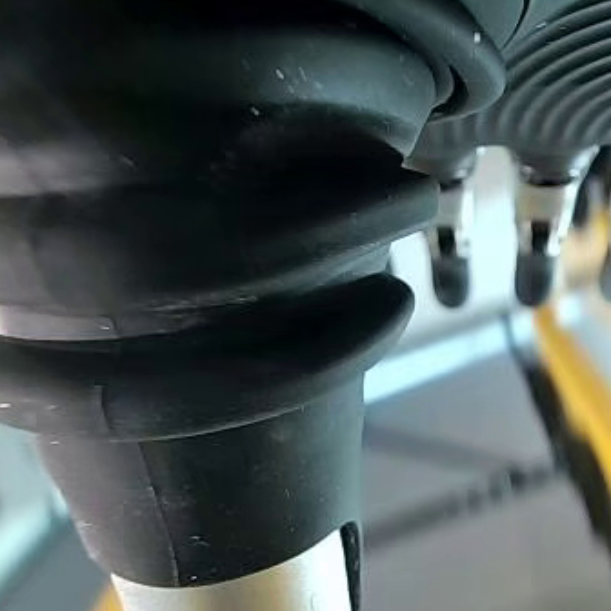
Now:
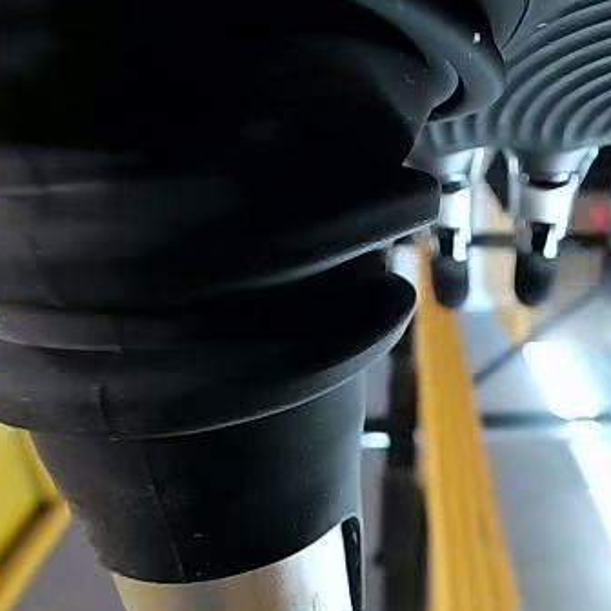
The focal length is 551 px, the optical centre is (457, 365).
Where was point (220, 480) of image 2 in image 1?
on the gripper
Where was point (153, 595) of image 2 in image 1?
on the gripper
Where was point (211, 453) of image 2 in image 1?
on the gripper
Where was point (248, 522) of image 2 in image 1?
on the gripper
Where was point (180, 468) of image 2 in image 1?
on the gripper
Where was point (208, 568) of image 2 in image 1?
on the gripper
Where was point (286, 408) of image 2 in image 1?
on the gripper
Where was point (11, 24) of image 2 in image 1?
on the gripper
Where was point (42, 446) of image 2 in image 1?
on the gripper
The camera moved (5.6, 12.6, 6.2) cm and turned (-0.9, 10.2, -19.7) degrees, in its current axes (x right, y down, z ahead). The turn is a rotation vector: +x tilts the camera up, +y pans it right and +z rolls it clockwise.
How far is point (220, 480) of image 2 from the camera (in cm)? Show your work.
Same point in image 1: it moves with the camera, so can't triangulate
Estimated depth: about 6.5 cm
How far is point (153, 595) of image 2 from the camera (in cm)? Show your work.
Same point in image 1: it moves with the camera, so can't triangulate
Estimated depth: about 7.0 cm
